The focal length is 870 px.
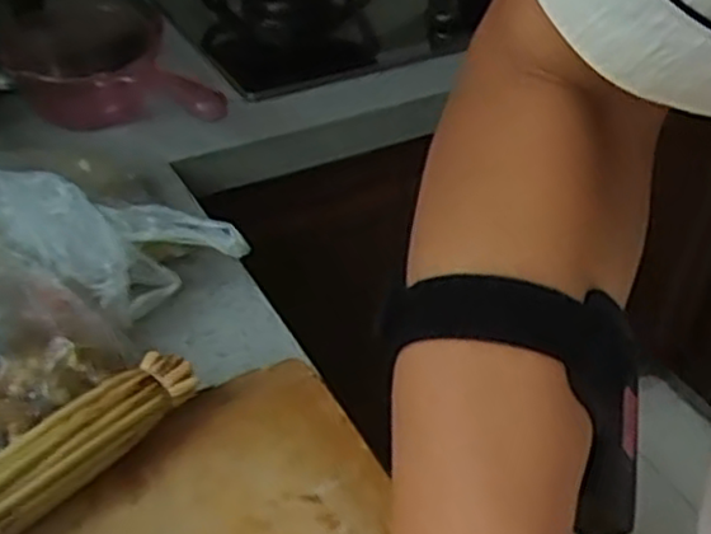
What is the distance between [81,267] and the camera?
2.046 ft

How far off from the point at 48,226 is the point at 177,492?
233 millimetres

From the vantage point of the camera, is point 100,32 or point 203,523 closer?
point 203,523

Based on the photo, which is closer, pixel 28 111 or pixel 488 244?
pixel 488 244

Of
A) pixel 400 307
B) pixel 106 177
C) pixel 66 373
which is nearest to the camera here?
pixel 400 307

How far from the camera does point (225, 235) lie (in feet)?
2.19

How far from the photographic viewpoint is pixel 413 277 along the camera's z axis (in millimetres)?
278

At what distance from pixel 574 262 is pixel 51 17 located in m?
0.90

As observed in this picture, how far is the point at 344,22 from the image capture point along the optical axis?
119.0cm

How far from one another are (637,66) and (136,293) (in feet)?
1.71

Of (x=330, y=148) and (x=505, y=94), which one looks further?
(x=330, y=148)

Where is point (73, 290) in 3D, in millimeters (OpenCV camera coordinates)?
(-205, 17, 619)

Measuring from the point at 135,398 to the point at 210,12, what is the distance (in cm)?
68.8

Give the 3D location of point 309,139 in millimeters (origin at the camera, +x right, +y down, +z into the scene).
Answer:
(-50, -139, 942)

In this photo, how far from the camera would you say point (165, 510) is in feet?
1.68

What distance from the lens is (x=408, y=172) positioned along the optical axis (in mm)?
1019

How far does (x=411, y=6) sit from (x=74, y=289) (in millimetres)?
796

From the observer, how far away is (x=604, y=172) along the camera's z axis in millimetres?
270

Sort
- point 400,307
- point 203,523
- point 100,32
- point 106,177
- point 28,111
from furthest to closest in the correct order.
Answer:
point 100,32 > point 28,111 > point 106,177 > point 203,523 > point 400,307

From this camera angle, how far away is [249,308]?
698 millimetres

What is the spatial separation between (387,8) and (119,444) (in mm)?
852

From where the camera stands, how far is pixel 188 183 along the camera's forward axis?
2.956 feet

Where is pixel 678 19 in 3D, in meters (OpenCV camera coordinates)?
(0.081, -0.062, 0.221)
